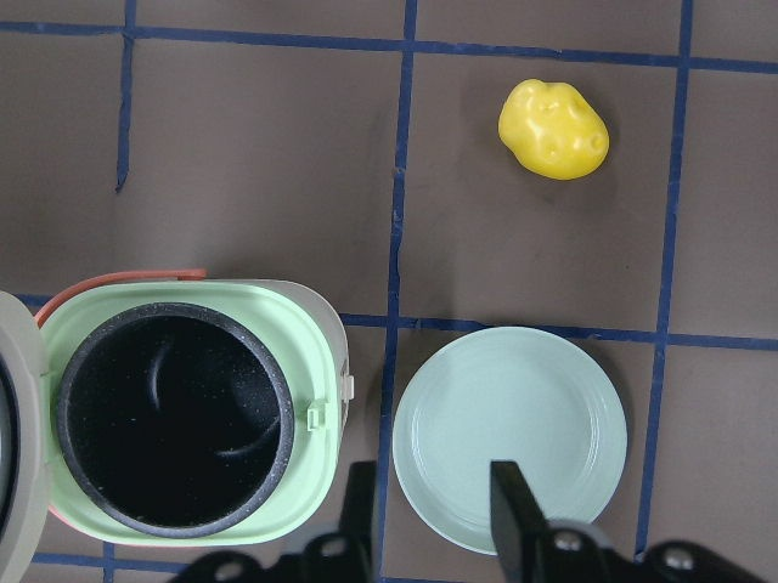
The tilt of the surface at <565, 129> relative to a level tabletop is 5 deg.
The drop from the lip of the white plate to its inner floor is 0.014 metres.
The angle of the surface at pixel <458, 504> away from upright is 83 deg.
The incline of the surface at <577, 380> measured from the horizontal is 20 deg.
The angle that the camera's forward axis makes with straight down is 4 deg.
